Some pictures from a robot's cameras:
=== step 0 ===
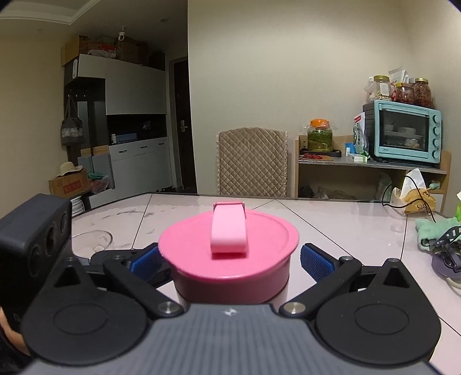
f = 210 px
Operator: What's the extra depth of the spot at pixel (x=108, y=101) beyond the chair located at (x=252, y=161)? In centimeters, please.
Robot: 72.8
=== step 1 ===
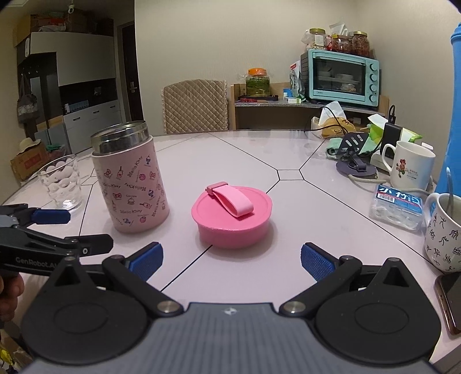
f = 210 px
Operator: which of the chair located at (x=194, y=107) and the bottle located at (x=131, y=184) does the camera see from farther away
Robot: chair
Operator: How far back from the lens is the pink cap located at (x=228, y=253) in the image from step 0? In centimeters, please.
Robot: 11.0
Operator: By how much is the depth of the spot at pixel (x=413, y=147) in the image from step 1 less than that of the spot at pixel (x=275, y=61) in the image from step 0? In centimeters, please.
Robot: 86.6
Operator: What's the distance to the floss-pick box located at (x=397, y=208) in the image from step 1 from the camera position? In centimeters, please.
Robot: 22.2
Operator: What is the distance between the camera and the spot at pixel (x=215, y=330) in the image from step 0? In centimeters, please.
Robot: 4.5
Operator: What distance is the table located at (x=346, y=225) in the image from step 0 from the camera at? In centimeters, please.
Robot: 42.2
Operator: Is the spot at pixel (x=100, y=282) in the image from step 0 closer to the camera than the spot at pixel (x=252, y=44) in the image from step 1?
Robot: yes
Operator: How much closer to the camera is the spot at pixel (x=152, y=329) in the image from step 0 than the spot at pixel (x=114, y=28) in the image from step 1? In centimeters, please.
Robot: 207.1
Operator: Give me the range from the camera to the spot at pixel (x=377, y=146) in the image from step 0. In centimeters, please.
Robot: 86.4
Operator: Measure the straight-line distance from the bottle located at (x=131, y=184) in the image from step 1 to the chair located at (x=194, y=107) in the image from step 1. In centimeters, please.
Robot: 116.4
